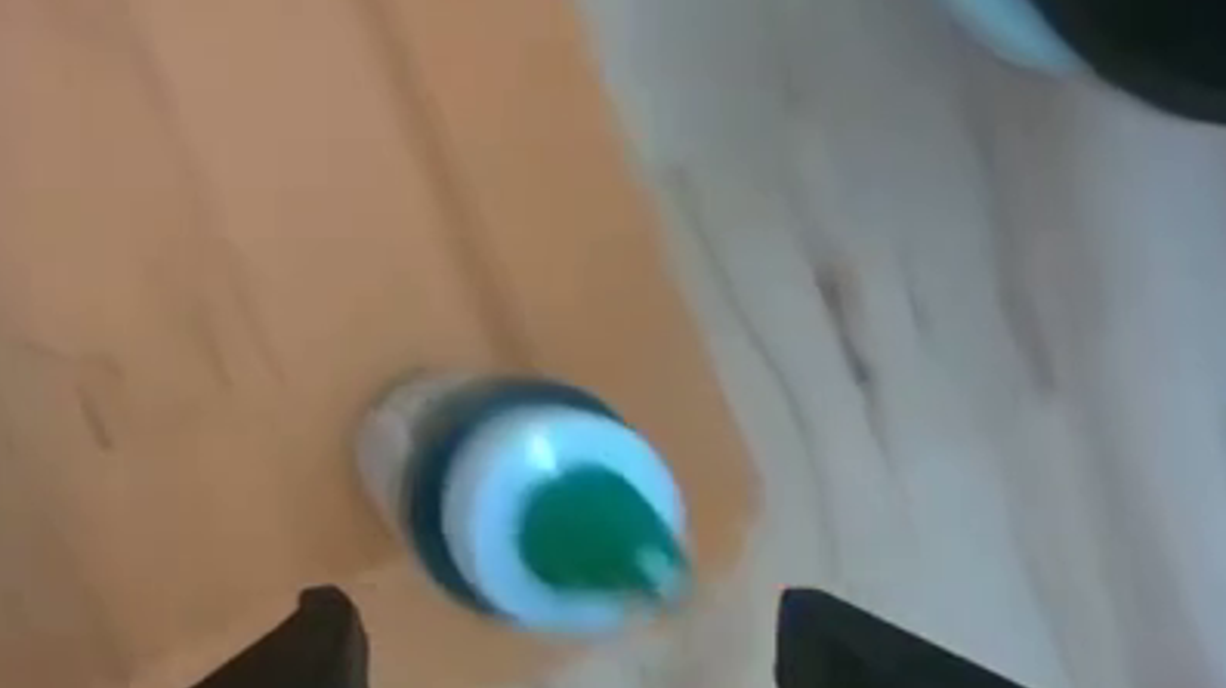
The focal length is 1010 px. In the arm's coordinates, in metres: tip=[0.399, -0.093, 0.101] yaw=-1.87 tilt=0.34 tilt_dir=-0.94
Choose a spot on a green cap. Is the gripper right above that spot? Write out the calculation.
Green cap: at (551, 510)
Spot straight below the gripper: (557, 608)
Gap right in the image ≈ 0.000 m
Gap up in the image ≈ 0.011 m
Image right, in the arm's axes = (cos(yaw), sin(yaw)) = (cos(-1.87), sin(-1.87)) = (-0.295, -0.956)
Image up, in the arm's axes = (-sin(yaw), cos(yaw)) = (0.956, -0.295)
Move = gap right × image right + gap up × image up = 0.000 × (-0.295, -0.956) + 0.011 × (0.956, -0.295) = (0.011, -0.003) m
Target = tip + move = (0.399, -0.093) + (0.011, -0.003) = (0.410, -0.096) m
Distance to move = √(0.011² + (-0.003)²) = 0.011 m
Lined up (within 0.02 m)? 0.011 < 0.02, so yes
